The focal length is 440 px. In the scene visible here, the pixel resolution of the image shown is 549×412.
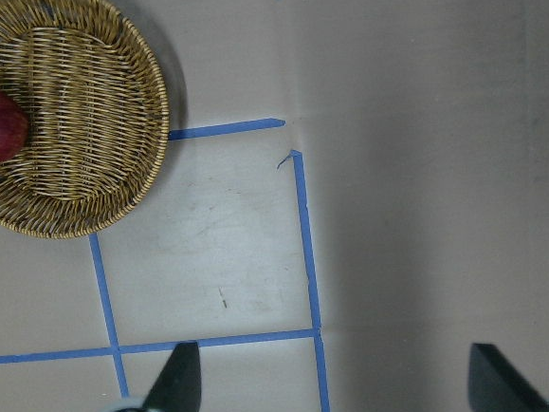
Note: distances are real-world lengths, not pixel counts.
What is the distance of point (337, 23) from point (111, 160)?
0.879 ft

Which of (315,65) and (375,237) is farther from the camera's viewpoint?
(375,237)

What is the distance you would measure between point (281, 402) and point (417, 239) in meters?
0.25

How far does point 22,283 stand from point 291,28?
1.336ft

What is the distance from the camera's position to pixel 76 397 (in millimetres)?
538

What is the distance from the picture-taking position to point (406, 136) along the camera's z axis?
1.462 ft

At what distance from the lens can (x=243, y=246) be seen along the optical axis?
1.587ft

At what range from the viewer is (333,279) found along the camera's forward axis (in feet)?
1.58

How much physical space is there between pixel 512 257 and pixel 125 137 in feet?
1.40

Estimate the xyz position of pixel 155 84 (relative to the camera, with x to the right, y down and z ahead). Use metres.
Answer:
(-0.111, -0.115, 0.424)

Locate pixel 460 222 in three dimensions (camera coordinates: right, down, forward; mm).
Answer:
(196, 17, 457)

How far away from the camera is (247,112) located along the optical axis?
455 mm

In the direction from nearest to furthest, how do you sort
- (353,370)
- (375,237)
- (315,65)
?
(315,65)
(375,237)
(353,370)

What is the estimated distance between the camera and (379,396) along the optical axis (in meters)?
0.50

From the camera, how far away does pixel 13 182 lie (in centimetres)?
47.9

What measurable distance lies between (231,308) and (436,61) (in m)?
0.34

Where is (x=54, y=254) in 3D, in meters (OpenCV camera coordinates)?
(-0.244, 0.054, 0.502)

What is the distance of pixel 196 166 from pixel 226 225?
0.07m

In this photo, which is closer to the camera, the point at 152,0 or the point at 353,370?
the point at 152,0

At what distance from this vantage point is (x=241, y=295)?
1.622ft

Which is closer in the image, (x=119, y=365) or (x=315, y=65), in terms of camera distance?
(x=315, y=65)

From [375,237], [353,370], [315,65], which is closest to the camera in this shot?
[315,65]

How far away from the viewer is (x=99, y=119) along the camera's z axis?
0.46m
